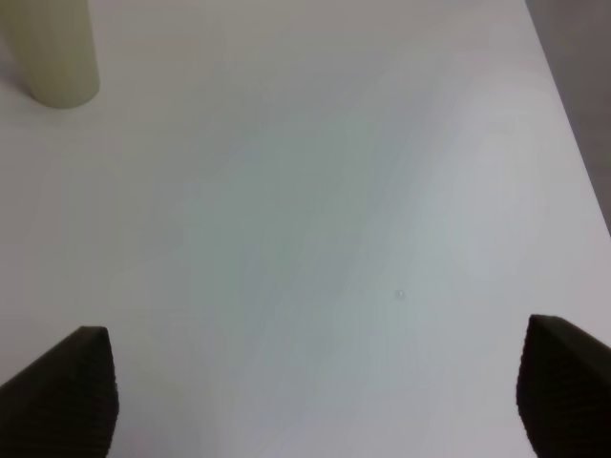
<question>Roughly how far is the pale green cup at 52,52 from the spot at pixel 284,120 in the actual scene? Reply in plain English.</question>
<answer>Estimated: 0.188 m.</answer>
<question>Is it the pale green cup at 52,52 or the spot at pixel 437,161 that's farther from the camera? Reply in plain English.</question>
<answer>I'd go with the spot at pixel 437,161.</answer>
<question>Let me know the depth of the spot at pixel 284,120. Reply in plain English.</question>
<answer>Somewhere near 0.505 m.</answer>
